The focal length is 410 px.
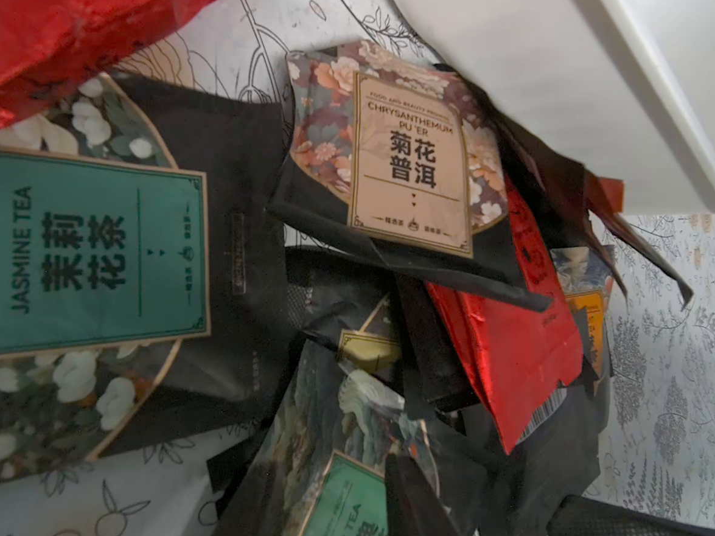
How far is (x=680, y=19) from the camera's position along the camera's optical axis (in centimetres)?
26.2

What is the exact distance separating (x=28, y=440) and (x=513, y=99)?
179mm

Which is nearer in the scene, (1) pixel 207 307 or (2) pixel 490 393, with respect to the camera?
(1) pixel 207 307

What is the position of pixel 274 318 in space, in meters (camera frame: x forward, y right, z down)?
(0.111, -0.023, 0.013)

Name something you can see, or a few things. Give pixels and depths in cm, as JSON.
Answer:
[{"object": "teal sachet", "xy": [66, 254], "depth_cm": 7.8}, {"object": "green sachet", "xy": [337, 534], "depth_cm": 11.2}, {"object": "floral sachet", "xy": [410, 160], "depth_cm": 11.5}]

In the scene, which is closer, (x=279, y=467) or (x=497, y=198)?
(x=279, y=467)

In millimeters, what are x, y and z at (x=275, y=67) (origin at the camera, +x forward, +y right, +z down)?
(116, -24, -55)

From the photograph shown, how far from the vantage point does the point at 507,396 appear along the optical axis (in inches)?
4.90

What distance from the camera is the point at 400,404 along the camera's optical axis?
0.127m

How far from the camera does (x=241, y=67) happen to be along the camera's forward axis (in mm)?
109

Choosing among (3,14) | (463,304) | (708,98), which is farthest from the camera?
(708,98)

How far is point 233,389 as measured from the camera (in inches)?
4.03

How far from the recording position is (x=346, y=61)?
0.395 ft

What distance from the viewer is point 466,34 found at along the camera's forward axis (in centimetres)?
14.0

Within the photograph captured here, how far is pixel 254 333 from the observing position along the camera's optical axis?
4.19 inches

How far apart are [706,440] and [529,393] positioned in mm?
368

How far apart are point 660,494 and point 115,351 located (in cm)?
36.5

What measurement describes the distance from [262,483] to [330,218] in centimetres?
5.7
